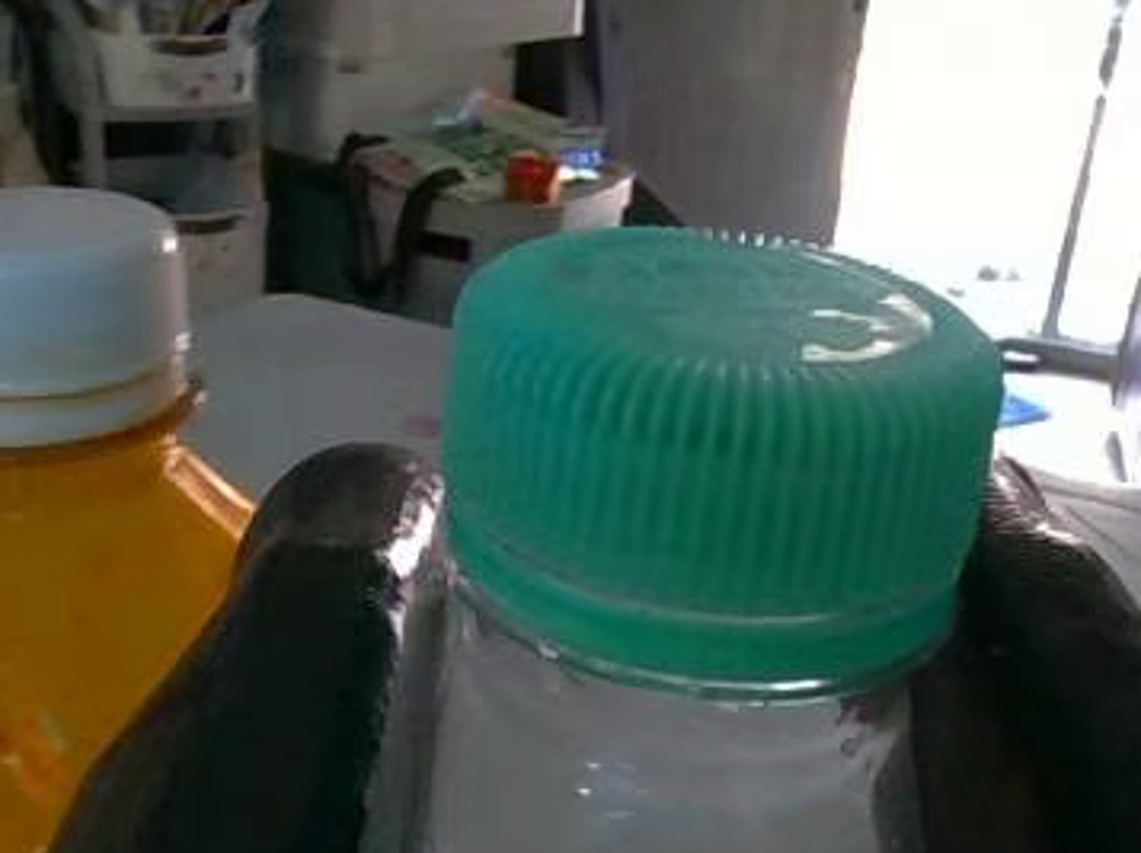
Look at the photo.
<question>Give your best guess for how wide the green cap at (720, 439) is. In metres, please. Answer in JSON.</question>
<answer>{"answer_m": 0.029}</answer>
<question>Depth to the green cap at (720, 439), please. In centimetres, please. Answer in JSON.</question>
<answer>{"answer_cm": 6.3}</answer>
